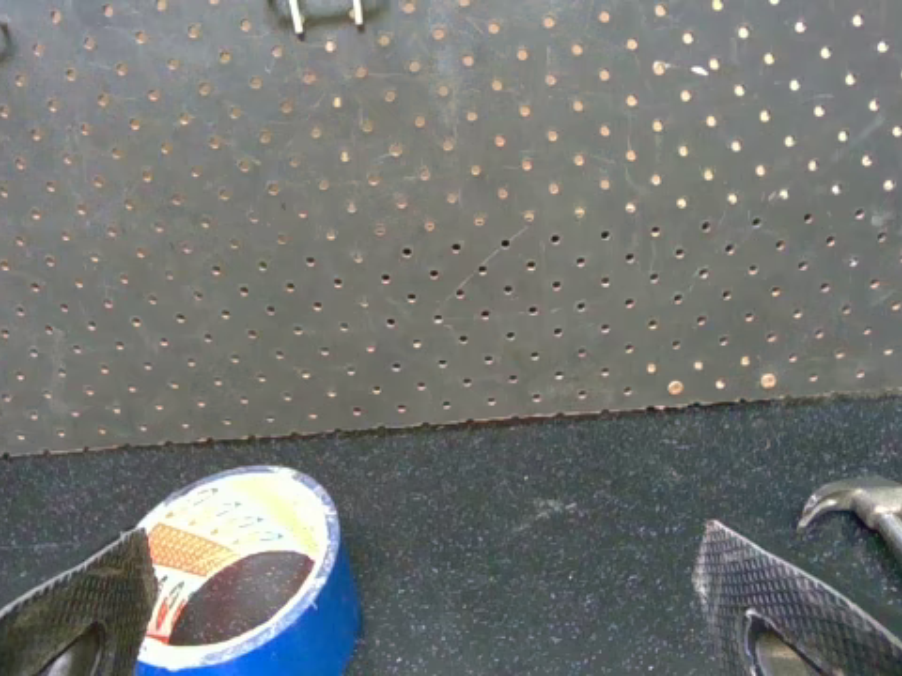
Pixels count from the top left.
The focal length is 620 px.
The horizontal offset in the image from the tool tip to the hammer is 7.5 inches to the right.
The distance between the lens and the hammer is 10.4 inches.
